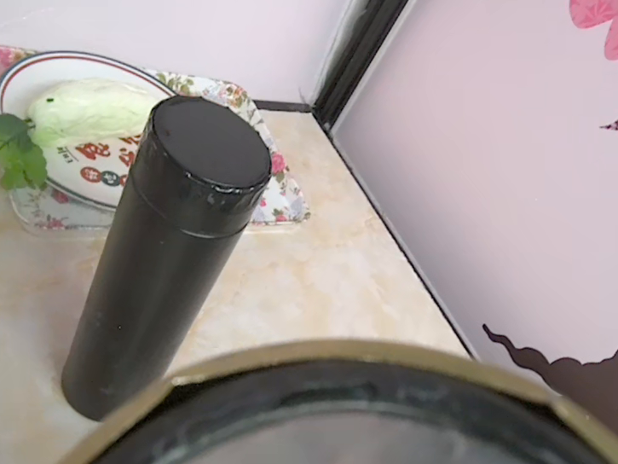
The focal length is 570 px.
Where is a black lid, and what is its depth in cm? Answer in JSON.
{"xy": [199, 176], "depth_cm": 26.0}
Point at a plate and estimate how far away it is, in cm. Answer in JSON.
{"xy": [90, 165], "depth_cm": 51.9}
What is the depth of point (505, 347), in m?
0.726
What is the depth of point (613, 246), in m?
0.613
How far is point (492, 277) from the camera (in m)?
0.725
